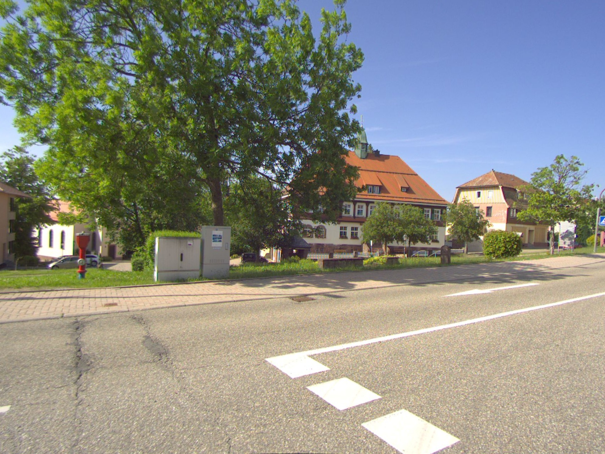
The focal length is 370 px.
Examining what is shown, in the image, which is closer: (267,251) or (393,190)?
(393,190)

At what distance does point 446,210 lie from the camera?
2281 inches

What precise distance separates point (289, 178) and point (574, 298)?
7974 millimetres

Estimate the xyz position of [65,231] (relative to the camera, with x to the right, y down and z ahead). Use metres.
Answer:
(-49.20, 0.95, 76.63)

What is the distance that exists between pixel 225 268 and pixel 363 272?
4162 mm

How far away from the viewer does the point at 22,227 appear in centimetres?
6792

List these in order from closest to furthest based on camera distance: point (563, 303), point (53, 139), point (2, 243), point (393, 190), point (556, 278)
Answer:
point (563, 303) → point (53, 139) → point (556, 278) → point (2, 243) → point (393, 190)

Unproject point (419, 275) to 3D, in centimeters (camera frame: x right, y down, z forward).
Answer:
(359, 145, 1152)

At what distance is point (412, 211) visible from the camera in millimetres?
51839

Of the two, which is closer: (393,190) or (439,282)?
(439,282)

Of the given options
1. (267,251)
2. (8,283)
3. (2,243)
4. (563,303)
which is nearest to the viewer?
(563,303)

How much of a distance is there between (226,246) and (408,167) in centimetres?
6214

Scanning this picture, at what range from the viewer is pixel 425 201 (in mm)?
63352

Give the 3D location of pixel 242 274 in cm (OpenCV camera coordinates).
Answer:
(-164, 125, 1020)

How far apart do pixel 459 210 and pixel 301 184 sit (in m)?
51.7

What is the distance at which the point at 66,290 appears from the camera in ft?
24.6

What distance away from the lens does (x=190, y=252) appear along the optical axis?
390 inches

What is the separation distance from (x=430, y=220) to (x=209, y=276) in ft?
155

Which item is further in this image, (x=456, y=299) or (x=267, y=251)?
(x=267, y=251)

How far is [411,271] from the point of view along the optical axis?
12431 millimetres

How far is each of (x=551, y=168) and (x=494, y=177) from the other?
45.1 m

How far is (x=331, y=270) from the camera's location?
1152cm

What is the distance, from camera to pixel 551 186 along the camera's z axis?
80.4 ft
